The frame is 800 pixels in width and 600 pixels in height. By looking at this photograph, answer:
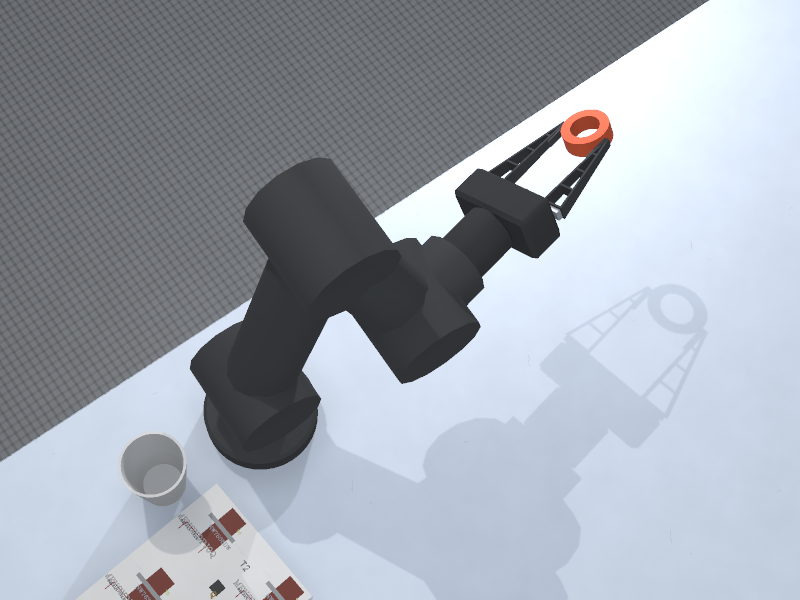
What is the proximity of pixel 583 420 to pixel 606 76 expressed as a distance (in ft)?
1.547

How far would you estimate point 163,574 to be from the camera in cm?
141.1

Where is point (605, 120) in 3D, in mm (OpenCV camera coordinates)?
(215, -188, 1339)

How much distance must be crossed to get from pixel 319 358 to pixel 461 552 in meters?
0.282

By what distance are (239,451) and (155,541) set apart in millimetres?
135

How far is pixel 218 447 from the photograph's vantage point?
1.445 metres

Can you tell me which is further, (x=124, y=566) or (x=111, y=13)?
(x=111, y=13)

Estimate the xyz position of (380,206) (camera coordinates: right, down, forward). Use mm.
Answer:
(-35, -168, 2303)

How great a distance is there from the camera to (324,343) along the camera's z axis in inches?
60.17

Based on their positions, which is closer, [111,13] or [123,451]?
[123,451]

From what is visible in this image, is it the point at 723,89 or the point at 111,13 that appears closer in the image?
the point at 723,89

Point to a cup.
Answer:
[154,467]

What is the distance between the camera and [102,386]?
85.02 inches

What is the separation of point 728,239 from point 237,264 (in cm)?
95.3

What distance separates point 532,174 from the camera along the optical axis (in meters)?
1.622

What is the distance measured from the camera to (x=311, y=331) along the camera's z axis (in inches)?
48.03

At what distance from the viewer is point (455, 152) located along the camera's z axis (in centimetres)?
234.9

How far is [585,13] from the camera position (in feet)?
8.107
